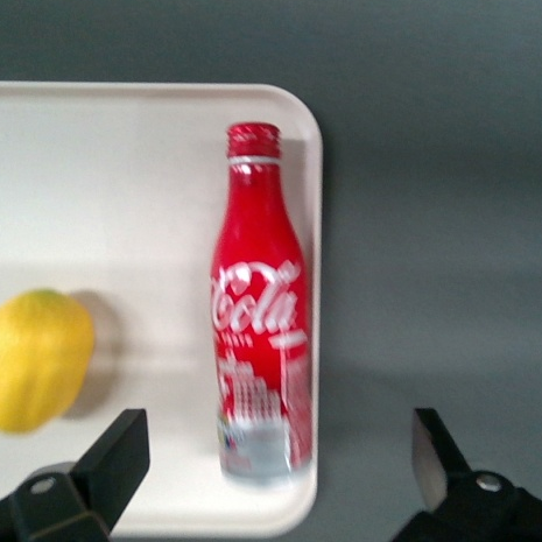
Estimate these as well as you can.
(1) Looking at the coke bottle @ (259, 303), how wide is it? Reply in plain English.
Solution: Just about 5.1 cm.
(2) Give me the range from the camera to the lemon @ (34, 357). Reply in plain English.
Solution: That's 23.4 cm.
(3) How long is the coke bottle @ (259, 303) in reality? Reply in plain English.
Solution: Roughly 18.6 cm at its longest.
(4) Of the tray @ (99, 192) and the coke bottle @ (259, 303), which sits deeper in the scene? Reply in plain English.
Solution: The farther one is the tray.
